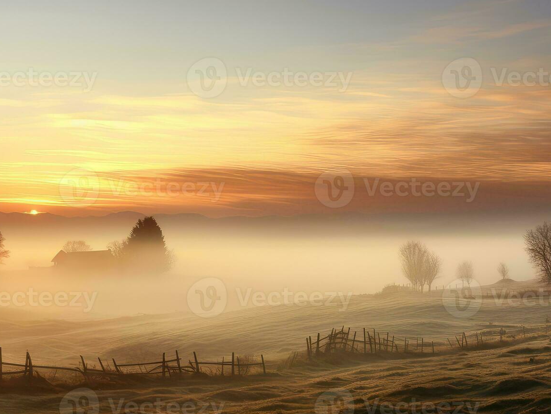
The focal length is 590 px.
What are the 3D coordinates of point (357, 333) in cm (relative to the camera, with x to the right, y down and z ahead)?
(819, 1261, 5823)

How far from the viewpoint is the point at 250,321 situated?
73.1 meters

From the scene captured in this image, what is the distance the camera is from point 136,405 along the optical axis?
29701 mm

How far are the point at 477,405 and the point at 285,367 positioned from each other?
54.6ft

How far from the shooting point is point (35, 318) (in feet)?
261

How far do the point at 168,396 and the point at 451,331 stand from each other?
35876mm

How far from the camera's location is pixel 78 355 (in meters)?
53.2

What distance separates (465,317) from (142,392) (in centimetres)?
4575

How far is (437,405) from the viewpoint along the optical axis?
27.7 meters

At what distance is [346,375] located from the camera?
122 ft

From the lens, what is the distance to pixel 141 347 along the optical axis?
2237 inches

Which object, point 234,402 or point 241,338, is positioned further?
point 241,338

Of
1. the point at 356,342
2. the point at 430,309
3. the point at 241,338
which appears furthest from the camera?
the point at 430,309

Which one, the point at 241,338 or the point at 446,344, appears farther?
the point at 241,338

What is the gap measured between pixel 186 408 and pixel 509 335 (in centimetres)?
3287

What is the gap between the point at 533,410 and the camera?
25.3 m

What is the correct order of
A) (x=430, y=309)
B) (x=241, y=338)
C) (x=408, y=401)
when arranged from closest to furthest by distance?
(x=408, y=401) < (x=241, y=338) < (x=430, y=309)

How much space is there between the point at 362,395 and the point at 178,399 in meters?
9.63

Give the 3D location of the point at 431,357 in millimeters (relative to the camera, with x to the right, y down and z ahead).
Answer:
(11834, 11349, 43874)

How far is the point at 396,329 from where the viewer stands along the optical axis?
59.6 metres

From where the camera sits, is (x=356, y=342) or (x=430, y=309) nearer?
(x=356, y=342)

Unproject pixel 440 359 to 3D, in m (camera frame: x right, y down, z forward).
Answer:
(11.80, 10.90, 41.31)

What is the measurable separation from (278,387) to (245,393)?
2678 mm
